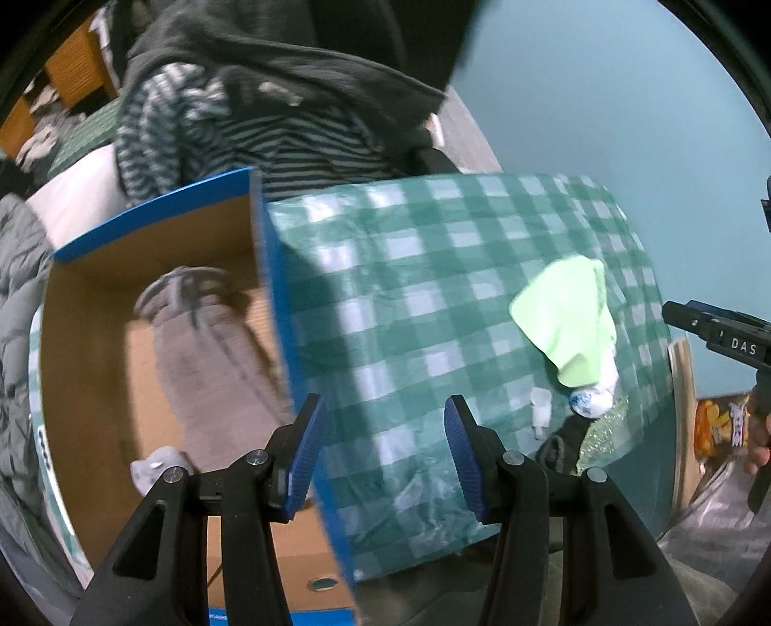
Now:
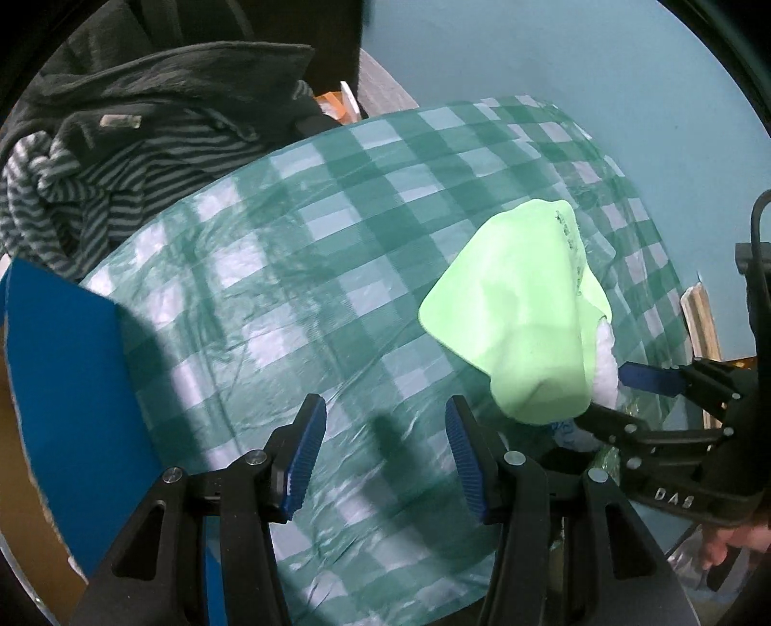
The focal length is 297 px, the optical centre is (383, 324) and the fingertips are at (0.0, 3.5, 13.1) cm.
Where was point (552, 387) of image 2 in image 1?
[579, 371]
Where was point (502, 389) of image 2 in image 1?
[551, 364]
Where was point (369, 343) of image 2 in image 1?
[481, 317]
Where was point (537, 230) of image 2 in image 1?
[580, 275]
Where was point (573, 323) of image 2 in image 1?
[593, 337]
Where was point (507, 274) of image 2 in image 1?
[560, 298]
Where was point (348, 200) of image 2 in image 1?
[475, 227]
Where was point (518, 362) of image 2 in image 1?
[561, 351]
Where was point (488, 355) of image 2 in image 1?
[546, 341]
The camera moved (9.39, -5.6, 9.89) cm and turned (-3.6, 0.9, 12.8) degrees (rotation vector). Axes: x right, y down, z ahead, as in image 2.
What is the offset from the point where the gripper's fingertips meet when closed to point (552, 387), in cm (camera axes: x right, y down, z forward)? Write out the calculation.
Match in image 1: (579, 371)
Lens distortion: too large to triangulate
Depth by eye ≈ 13.3 cm
Right of the camera ≈ 8.7 cm
Down from the camera ≈ 3.3 cm
From the fingertips = (right, down, depth) - fingertips = (8.7, 3.3, 13.3) - (0.0, 3.5, 13.1) = (8.7, -0.2, 0.2) cm
If I closed now, would that point be between the fingertips? no
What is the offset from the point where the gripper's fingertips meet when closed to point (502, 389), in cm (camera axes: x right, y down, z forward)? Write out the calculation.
Match in image 1: (551, 364)
Lens distortion: too large to triangulate
Depth by eye ≈ 14.5 cm
Right of the camera ≈ 6.3 cm
Down from the camera ≈ 3.5 cm
From the fingertips = (right, down, depth) - fingertips = (6.3, 3.5, 14.5) - (0.0, 3.5, 13.1) = (6.3, 0.0, 1.4) cm
If I closed now, would that point be between the fingertips? no
